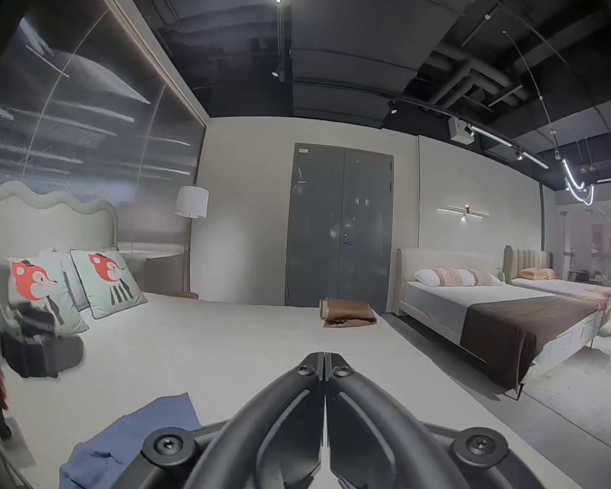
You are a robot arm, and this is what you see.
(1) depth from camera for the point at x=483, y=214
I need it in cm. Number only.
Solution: 300
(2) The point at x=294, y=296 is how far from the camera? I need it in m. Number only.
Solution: 2.97
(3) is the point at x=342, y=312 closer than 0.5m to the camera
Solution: No.
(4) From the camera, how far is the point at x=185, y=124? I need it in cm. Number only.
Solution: 237
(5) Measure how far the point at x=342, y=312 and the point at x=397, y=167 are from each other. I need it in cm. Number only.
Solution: 271
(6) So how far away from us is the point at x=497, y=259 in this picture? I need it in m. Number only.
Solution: 2.98
